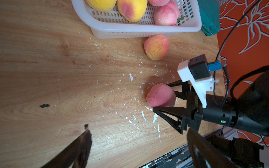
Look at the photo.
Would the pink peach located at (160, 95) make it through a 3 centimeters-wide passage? No.
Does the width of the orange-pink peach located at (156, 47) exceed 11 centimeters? No.
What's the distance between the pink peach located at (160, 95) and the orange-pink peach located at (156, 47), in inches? roughly 4.8 inches
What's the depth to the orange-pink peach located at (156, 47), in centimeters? It's roughly 25.7 centimeters from the lens.
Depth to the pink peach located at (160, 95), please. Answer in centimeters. Around 23.3 centimeters.
